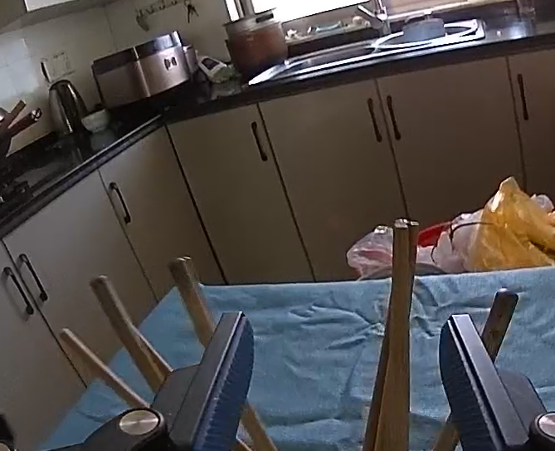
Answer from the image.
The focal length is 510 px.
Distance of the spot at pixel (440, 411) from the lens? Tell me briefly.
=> It's about 0.36m away.
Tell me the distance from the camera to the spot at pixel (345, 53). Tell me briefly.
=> Around 1.60m.
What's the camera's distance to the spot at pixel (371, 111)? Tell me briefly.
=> I'd say 1.40m.
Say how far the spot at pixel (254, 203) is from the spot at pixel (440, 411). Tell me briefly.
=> The distance is about 1.38m.
